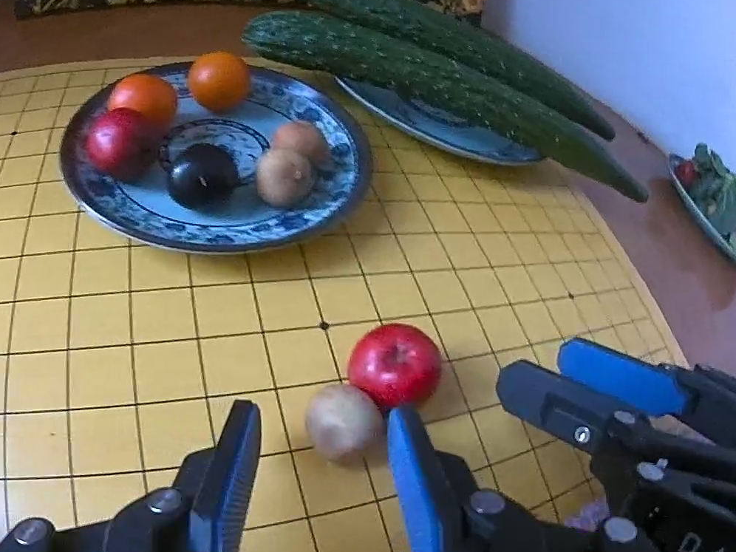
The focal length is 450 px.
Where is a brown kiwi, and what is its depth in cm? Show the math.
Pixel: (344, 423)
Endpoints: (315, 451), (369, 397)
Size in the image = √((369 - 315)² + (451 - 397)²) = 76 px
Physical size ≈ 2.3 cm
Distance from the camera = focal length × physical size / size in the image = 450 × 2.3 / 76 = 13.6 cm
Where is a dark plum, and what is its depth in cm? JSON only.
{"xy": [202, 175], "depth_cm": 16.9}
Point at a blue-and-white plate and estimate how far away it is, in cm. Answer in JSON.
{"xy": [215, 230], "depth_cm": 17.8}
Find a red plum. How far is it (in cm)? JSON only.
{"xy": [119, 143], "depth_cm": 16.3}
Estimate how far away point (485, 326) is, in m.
0.192
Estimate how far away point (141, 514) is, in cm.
7.4
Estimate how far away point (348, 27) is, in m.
0.223
